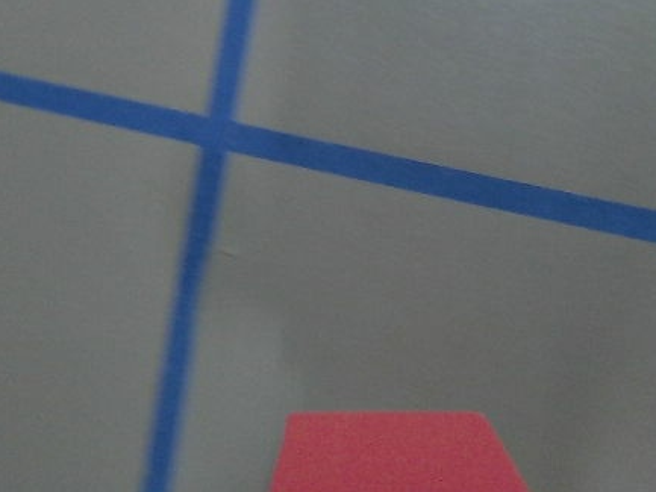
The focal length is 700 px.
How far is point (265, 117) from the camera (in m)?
0.240
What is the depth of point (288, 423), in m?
0.160
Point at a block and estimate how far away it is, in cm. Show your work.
Pixel: (368, 483)
Endpoints: (271, 483), (524, 483)
Span in pixels = 524 − 271 = 253 px
True span ≈ 4.8 cm
Distance from the camera = focal length × true span / span in pixels = 700 × 4.8 / 253 = 13.3 cm
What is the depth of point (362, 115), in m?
0.236
